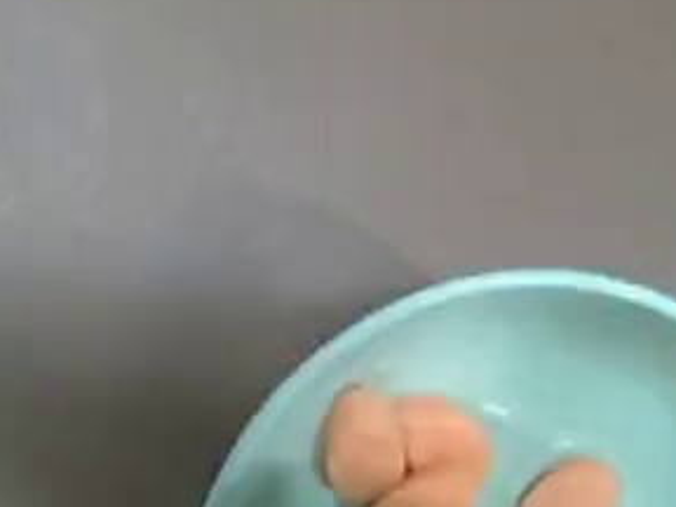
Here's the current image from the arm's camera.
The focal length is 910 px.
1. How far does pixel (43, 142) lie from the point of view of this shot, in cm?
Roughly 19.3 centimetres from the viewpoint.
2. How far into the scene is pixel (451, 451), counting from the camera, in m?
0.200 metres.
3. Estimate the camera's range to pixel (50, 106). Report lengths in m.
It's roughly 0.194 metres from the lens.
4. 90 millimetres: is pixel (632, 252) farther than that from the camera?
yes
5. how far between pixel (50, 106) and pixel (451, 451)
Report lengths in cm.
I get 11.5 centimetres.
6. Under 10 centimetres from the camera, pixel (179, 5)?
no
